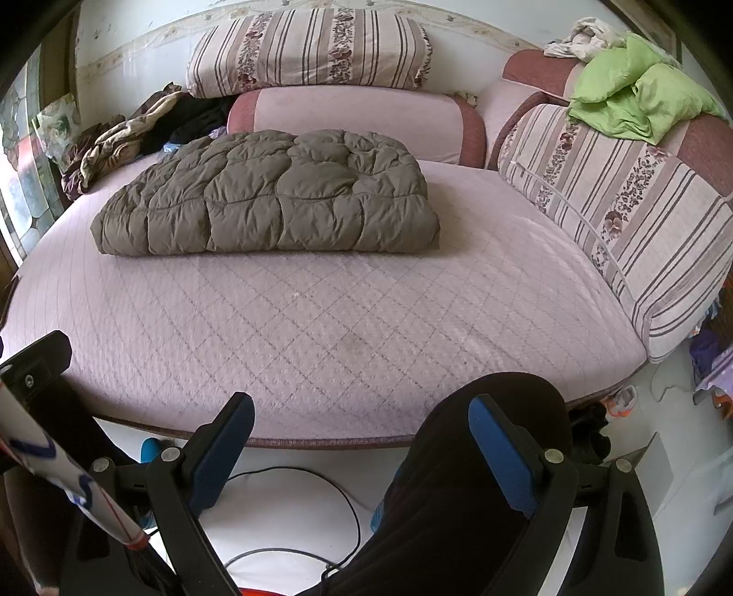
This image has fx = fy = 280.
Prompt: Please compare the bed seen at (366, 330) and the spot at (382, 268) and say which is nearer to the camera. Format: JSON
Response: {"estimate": "bed seen at (366, 330)"}

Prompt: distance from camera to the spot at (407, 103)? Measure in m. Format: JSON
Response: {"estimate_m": 0.669}

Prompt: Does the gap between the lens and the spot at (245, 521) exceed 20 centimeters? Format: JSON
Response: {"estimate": true}

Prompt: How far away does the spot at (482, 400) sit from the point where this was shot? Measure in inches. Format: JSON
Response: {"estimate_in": 4.0}

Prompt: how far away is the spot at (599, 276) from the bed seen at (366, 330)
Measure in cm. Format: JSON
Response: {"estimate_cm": 51.1}

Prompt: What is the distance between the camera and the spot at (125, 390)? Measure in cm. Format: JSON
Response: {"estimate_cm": 22.2}

